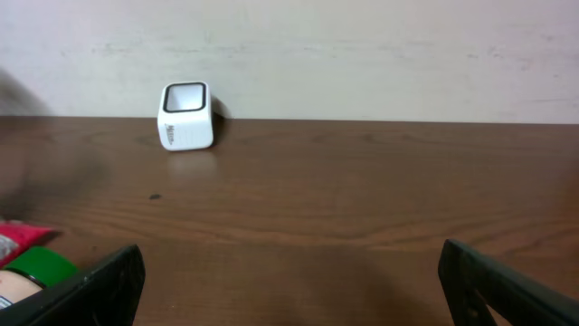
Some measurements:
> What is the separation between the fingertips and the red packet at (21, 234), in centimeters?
36.1
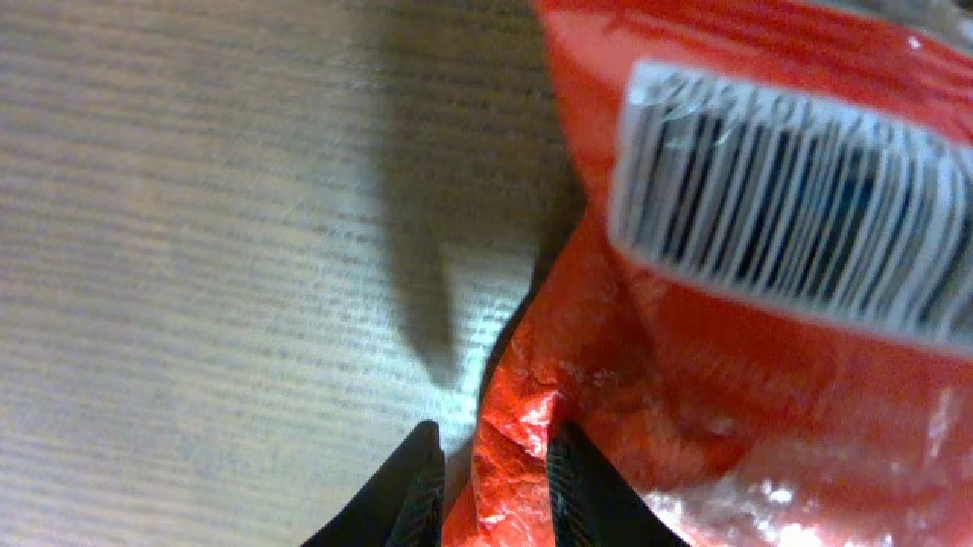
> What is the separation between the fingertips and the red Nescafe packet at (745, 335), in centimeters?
5.3
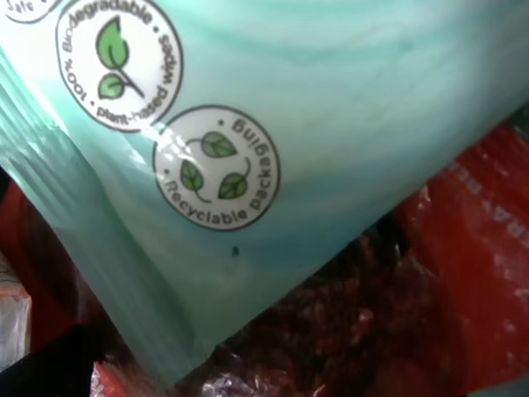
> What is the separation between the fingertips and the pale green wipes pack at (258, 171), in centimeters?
6.5
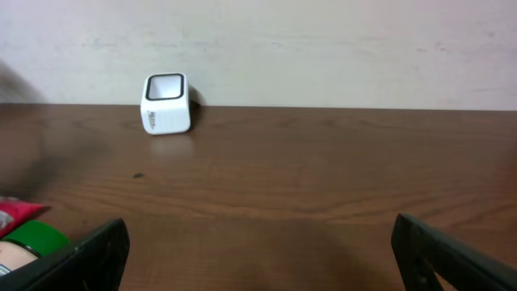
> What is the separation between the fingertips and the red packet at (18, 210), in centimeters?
36.0
